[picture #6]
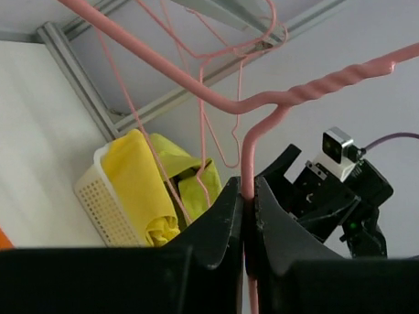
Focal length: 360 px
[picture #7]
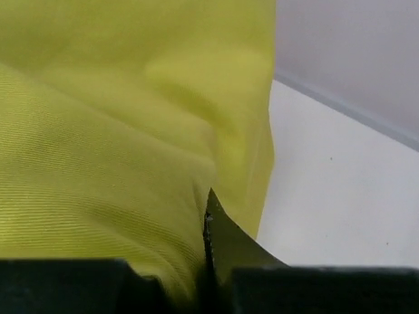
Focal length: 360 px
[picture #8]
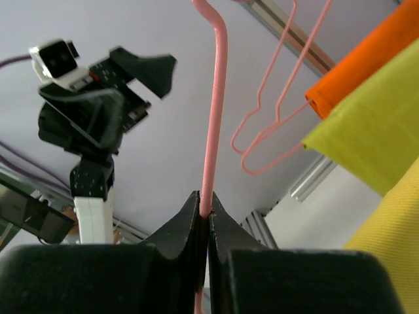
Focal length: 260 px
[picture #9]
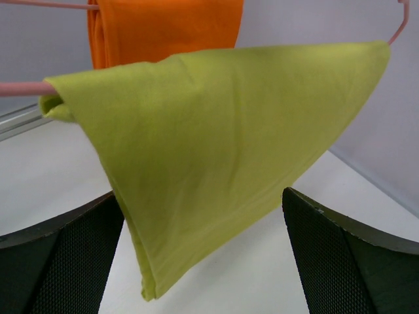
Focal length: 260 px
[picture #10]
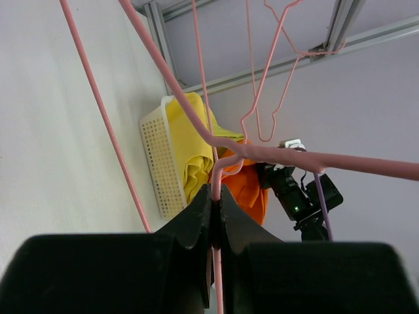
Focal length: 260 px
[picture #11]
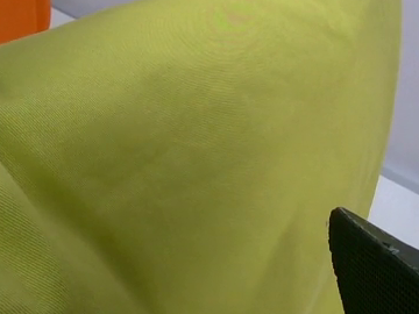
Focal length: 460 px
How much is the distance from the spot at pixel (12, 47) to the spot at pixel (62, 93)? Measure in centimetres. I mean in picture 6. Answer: 13.8 cm
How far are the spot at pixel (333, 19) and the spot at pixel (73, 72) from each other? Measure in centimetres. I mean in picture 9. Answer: 61.7 cm
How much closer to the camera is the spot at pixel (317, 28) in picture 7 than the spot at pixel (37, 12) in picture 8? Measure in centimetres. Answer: 10.4 cm
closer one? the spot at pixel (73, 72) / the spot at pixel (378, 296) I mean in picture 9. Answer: the spot at pixel (378, 296)
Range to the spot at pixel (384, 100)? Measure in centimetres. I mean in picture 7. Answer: 53.8 cm
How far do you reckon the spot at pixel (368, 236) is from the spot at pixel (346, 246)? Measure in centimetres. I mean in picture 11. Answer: 1.6 cm
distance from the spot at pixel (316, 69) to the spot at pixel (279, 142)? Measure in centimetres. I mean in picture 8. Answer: 26.2 cm
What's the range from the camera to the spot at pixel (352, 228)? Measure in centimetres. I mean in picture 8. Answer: 55.5 cm
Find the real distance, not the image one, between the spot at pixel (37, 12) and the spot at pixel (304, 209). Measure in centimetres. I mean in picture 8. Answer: 83.5 cm
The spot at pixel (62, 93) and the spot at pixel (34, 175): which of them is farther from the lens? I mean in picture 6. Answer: the spot at pixel (62, 93)
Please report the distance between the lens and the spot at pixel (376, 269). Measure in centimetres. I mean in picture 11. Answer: 11.0 cm
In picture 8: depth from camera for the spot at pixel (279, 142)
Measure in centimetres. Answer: 79.7 cm
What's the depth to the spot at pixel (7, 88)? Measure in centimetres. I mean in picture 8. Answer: 66.4 cm
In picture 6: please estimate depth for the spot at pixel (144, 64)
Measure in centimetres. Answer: 94.7 cm
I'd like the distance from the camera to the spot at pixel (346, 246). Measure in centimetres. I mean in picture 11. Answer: 13.3 cm
